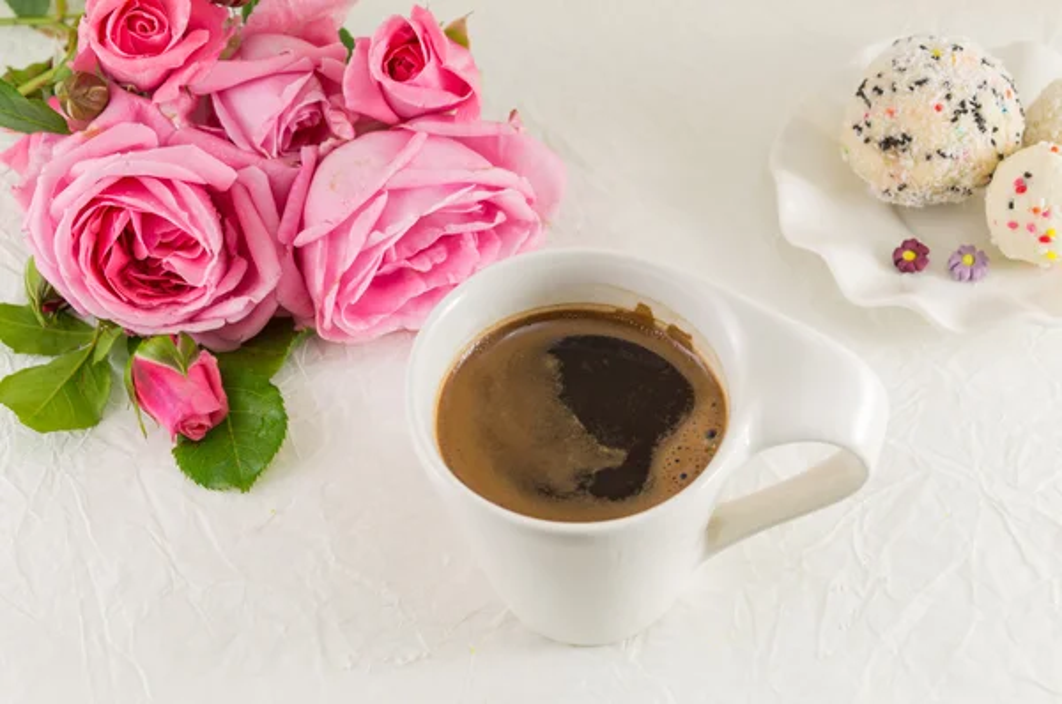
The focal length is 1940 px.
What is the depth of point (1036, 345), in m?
0.544
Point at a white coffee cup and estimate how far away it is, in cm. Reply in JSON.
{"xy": [687, 522], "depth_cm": 44.0}
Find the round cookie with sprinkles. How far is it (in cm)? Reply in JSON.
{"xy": [931, 121], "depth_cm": 55.7}
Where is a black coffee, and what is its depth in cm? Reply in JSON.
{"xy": [579, 413], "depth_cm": 47.1}
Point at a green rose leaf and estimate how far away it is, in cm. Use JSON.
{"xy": [238, 436], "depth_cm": 52.6}
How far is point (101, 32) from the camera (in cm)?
52.6
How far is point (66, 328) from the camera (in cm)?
55.2
